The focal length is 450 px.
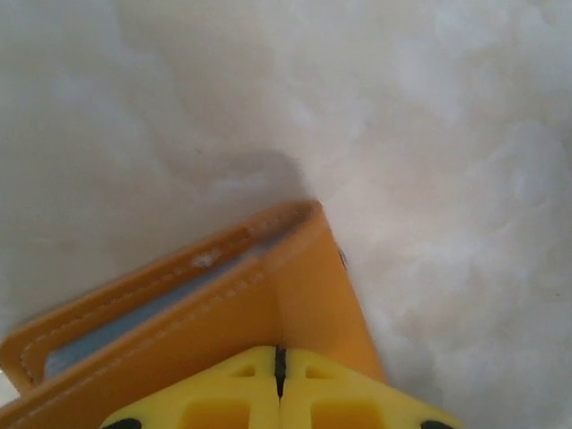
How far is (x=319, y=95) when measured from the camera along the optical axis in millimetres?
102

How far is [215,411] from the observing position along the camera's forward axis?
0.07 metres

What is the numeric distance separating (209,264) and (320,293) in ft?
0.09

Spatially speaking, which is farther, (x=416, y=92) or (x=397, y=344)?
(x=397, y=344)

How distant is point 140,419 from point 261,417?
0.056 feet

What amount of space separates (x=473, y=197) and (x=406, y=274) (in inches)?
1.17

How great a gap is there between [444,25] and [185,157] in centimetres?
7.1

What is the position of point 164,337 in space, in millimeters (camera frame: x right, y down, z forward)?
(-22, 23, 82)

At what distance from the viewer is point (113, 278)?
0.10 meters

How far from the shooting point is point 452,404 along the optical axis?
0.15 metres

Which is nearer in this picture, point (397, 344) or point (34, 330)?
point (34, 330)

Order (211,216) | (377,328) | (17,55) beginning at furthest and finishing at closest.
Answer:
1. (377,328)
2. (211,216)
3. (17,55)

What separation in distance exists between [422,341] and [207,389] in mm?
87

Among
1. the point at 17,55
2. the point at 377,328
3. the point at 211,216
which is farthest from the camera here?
the point at 377,328

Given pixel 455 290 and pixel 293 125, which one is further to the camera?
pixel 455 290

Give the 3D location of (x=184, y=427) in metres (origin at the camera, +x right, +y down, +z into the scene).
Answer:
(-0.015, 0.032, 0.067)

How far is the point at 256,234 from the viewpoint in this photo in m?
0.10

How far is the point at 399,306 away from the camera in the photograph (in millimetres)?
131

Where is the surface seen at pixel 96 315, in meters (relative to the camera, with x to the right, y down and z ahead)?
(-0.039, 0.021, 0.092)

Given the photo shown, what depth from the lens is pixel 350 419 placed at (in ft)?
0.23

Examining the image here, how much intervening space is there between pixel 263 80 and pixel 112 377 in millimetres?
66

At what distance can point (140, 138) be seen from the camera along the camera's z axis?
0.09 metres

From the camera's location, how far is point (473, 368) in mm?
152
